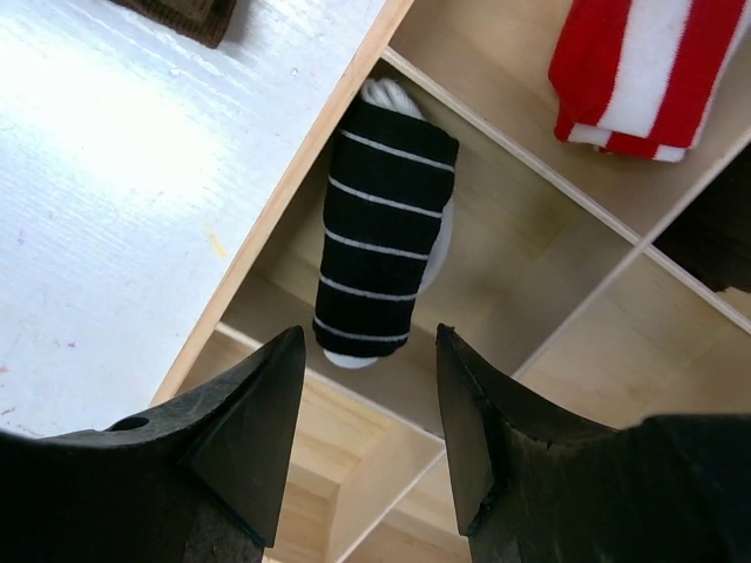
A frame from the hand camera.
Where does the dark sock fabric at <392, 163> sit laterally compared with the fingertips (meters)?
0.007 to the right

Quick check: fingertips to the dark sock fabric at <392, 163>, along the approach axis, how far (meters)? Leave out the unit.
0.039

